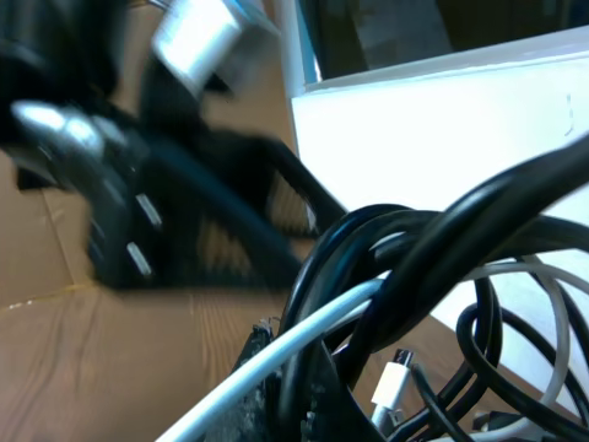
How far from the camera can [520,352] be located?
47.5 cm

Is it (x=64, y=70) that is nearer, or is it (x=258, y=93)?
(x=64, y=70)

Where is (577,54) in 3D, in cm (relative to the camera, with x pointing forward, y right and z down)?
(34.4, 23.9, -14.1)

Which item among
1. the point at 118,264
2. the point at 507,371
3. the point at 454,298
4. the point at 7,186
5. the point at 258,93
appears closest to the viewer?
the point at 118,264

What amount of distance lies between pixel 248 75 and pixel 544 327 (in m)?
0.42

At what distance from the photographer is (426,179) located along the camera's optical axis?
1.874 ft

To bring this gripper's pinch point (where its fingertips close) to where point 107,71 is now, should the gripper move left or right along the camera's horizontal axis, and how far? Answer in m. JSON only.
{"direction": "left", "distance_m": 0.095}

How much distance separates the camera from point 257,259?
148mm

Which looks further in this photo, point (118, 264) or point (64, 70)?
point (64, 70)

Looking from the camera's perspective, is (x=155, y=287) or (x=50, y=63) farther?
(x=50, y=63)

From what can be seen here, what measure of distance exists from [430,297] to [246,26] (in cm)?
12.9

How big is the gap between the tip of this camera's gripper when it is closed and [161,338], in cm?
64.2

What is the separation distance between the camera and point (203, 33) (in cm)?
16.5

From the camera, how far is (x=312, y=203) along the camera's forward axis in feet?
0.75

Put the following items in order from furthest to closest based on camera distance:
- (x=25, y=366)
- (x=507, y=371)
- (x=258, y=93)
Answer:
(x=258, y=93) > (x=25, y=366) > (x=507, y=371)

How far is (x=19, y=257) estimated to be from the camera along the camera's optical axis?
856 millimetres

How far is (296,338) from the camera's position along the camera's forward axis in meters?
0.08

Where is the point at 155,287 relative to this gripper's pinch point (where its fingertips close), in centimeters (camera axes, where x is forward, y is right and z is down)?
(6.1, -5.1, -0.8)

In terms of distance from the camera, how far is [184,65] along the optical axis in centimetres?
17.1

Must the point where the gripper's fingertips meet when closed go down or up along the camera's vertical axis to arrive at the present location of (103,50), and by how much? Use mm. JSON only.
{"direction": "up", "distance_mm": 123}

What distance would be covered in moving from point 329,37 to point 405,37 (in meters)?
0.20

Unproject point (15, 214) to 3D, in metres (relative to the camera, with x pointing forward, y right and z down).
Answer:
(0.834, -0.607, -0.015)

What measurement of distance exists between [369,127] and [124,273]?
59.3 cm

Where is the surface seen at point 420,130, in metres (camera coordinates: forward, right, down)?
(0.560, 0.174, -0.125)

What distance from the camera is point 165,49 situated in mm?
176

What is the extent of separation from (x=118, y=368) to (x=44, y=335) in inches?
9.27

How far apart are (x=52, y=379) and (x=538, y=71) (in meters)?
0.75
